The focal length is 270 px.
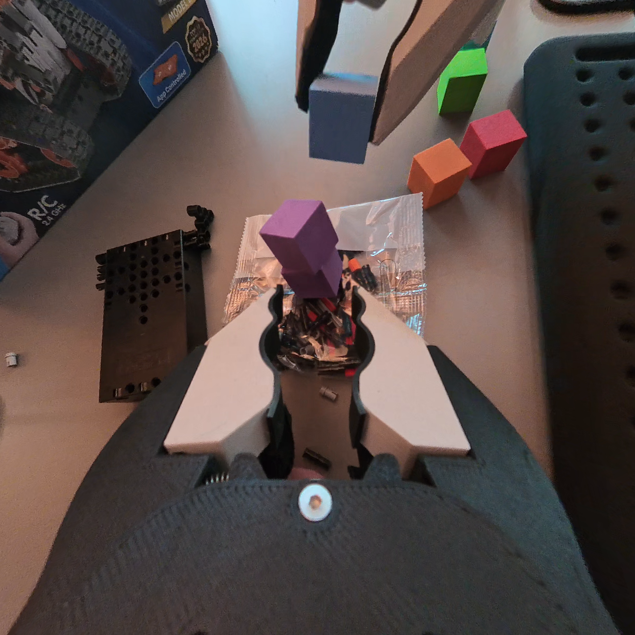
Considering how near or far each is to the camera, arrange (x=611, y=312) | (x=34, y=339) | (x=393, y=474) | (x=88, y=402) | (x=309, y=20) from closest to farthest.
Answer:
(x=393, y=474)
(x=309, y=20)
(x=611, y=312)
(x=88, y=402)
(x=34, y=339)

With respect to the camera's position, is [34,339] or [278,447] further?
[34,339]

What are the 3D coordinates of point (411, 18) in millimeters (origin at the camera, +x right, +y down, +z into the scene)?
(31, -97, 86)

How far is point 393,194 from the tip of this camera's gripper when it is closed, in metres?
0.10

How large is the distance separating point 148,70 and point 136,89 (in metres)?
0.02

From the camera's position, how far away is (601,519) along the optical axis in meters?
0.11

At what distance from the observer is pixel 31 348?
0.20 metres

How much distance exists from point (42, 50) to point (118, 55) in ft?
0.16

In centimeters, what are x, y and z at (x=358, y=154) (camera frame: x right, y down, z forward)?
(1.8, -7.1, 11.6)

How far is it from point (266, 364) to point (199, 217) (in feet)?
0.52

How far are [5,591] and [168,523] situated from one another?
0.745ft

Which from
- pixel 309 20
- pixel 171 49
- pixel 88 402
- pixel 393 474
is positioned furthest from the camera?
pixel 171 49

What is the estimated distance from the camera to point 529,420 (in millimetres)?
142

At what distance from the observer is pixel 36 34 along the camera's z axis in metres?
0.17

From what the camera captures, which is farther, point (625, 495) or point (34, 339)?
point (34, 339)

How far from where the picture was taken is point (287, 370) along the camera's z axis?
0.552ft

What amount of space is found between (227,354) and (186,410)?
2.3 centimetres

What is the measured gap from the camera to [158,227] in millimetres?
217

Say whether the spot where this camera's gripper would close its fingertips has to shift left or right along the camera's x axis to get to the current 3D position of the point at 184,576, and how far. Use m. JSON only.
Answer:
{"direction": "left", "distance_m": 0.021}

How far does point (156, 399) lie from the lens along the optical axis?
74 mm

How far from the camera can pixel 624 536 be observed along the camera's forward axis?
0.11m

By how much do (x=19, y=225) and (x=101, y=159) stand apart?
3.33 inches

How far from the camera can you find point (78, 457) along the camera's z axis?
6.78 inches

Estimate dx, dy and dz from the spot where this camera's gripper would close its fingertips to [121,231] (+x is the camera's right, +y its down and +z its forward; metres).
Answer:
(-0.162, -0.056, 0.069)

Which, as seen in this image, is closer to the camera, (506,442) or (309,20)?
(506,442)

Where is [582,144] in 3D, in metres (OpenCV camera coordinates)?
(0.159, -0.104, 0.160)

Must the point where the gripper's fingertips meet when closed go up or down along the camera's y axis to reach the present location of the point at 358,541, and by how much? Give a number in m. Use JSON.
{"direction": "down", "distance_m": 0.053}
